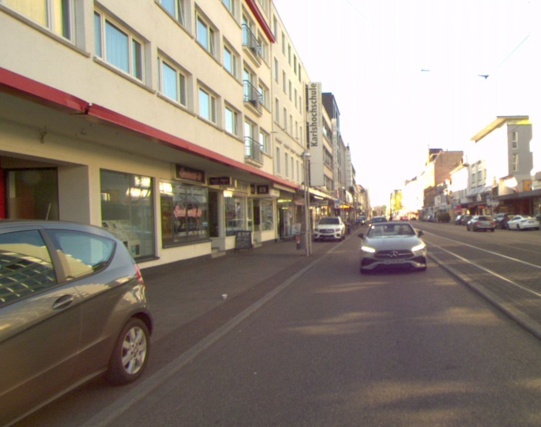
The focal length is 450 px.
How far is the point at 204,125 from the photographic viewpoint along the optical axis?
60.0ft

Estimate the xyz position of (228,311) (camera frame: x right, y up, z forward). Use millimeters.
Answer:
(-651, -1808, 8663)

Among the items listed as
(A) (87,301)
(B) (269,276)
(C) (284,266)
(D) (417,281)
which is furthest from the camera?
(C) (284,266)

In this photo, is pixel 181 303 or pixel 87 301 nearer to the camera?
pixel 87 301

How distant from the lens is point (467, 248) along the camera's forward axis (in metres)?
18.3

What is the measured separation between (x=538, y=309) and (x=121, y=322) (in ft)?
19.1

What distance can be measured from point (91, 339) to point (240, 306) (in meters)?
5.06

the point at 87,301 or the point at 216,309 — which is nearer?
the point at 87,301

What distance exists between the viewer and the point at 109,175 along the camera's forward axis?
12.4 m

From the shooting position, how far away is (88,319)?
14.0 ft

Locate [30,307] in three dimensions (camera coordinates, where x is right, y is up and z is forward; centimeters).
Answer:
(-167, -70, 386)

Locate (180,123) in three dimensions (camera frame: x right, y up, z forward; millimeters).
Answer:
(-2708, 2964, 16145)

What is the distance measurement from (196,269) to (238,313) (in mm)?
7450

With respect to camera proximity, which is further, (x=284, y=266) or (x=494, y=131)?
(x=494, y=131)

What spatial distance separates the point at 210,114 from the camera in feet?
63.9

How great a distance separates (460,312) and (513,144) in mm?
52022

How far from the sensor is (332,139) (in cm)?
6789

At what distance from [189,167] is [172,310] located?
7516mm

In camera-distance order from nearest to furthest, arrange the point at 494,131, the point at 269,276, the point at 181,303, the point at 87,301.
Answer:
the point at 87,301, the point at 181,303, the point at 269,276, the point at 494,131

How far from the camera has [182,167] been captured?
15826 millimetres

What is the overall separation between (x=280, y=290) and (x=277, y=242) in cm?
1847

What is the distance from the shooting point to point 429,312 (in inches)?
283

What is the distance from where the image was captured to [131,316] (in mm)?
4759
